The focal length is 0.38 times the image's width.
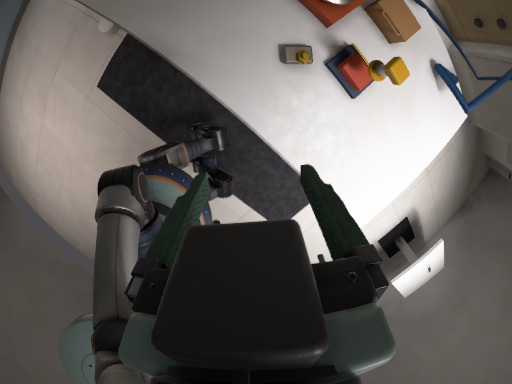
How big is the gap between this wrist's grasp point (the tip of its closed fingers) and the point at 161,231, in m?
0.09

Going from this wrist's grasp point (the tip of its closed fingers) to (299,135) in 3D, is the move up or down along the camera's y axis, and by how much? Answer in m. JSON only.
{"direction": "up", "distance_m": 0.178}

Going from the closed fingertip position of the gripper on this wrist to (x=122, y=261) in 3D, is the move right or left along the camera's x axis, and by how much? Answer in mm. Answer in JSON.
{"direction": "left", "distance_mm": 192}

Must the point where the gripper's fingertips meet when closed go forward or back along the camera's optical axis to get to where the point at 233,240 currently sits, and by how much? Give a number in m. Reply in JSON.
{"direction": "back", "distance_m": 0.123}

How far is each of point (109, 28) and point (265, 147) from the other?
1.57 m

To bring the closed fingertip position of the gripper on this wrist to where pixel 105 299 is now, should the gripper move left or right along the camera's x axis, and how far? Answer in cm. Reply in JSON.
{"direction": "left", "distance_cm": 19.6}

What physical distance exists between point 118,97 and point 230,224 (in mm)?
1685

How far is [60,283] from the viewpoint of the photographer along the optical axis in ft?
5.75

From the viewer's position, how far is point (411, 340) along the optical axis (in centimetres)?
152.6

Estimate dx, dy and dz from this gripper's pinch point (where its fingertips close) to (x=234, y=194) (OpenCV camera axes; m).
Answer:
(-0.178, 0.034, 1.452)

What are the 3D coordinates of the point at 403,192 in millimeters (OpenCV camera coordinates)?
(1631, 6, 1729)

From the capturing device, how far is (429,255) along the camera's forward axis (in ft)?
4.41

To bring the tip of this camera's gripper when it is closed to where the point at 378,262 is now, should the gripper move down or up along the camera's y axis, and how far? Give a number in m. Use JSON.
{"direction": "down", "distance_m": 0.042}

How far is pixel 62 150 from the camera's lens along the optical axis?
50.28 inches

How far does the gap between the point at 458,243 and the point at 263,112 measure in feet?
11.31

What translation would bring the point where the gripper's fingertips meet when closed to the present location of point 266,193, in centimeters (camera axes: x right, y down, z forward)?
(9.0, 2.5, 146.2)

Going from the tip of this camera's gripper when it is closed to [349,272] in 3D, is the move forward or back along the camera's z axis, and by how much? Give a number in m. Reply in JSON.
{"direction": "back", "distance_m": 0.112}

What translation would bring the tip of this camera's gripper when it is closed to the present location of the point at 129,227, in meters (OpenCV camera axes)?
(-0.207, 0.071, 0.103)

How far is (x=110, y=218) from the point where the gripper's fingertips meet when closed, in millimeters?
256

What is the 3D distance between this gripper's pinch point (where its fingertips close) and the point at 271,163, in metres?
1.35
